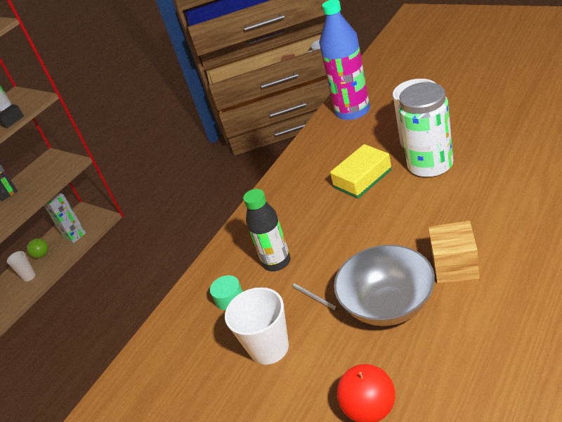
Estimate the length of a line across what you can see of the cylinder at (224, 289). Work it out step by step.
Real size ≈ 4.6 cm
Edge pixels: (214, 301), (235, 278)
Size in the image = √((235 - 214)² + (301 - 278)²) = 31 px
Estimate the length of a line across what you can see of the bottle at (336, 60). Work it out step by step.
Real size ≈ 6.7 cm
Edge pixels: (324, 63), (360, 55)
Size in the image = √((360 - 324)² + (63 - 55)²) = 37 px
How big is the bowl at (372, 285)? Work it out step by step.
Real size ≈ 13.2 cm
Edge pixels: (334, 285), (433, 285)
Size in the image = 433 - 334 = 99 px
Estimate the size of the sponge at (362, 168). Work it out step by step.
Real size ≈ 9.6 cm
Edge pixels: (339, 189), (383, 151)
Size in the image = √((383 - 339)² + (189 - 151)²) = 58 px
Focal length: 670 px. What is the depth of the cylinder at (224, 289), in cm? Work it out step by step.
Distance = focal length × real size / size in the image = 670 × 4.6 / 31 = 99.4 cm
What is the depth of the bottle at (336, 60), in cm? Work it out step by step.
Distance = focal length × real size / size in the image = 670 × 6.7 / 37 = 121.3 cm
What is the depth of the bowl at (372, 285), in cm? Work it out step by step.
Distance = focal length × real size / size in the image = 670 × 13.2 / 99 = 89.3 cm
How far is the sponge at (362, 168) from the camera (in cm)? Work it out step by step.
Distance = focal length × real size / size in the image = 670 × 9.6 / 58 = 110.9 cm
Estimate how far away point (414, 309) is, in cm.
83.7
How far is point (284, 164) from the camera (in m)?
1.212
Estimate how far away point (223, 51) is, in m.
2.532
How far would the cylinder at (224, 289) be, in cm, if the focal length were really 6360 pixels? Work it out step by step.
Distance = focal length × real size / size in the image = 6360 × 4.6 / 31 = 943.7 cm
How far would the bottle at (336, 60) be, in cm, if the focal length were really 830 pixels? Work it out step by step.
Distance = focal length × real size / size in the image = 830 × 6.7 / 37 = 150.3 cm
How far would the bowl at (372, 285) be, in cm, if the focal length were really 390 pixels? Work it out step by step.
Distance = focal length × real size / size in the image = 390 × 13.2 / 99 = 52.0 cm
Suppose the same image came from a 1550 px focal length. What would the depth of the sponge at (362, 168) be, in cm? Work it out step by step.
Distance = focal length × real size / size in the image = 1550 × 9.6 / 58 = 256.6 cm
